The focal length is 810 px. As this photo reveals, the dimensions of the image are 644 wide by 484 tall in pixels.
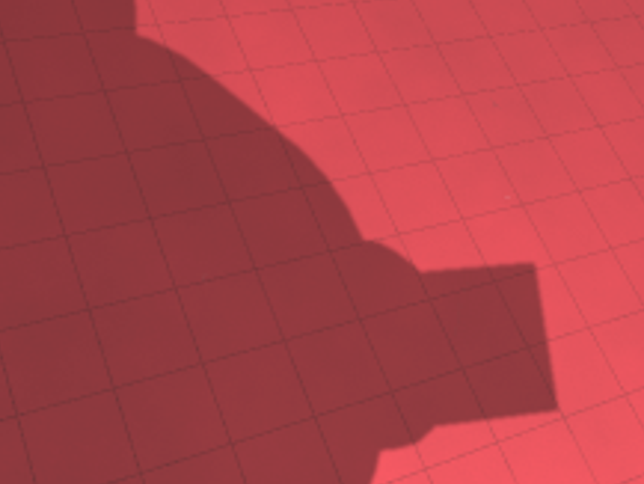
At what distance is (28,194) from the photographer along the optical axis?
204mm

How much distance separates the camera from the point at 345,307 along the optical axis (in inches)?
8.07

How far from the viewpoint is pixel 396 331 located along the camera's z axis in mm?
204

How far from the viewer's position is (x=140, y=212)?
208 millimetres
